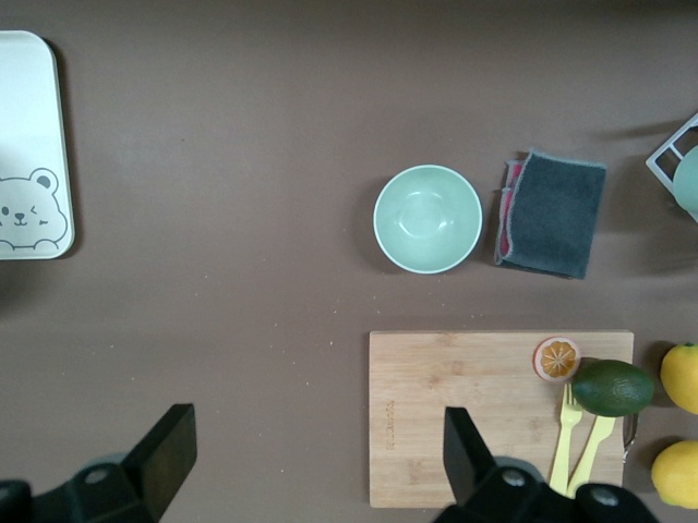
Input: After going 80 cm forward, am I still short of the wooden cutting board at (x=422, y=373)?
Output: Nope
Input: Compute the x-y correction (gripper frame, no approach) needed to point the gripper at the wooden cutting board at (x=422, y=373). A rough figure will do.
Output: 10 cm right; 12 cm down
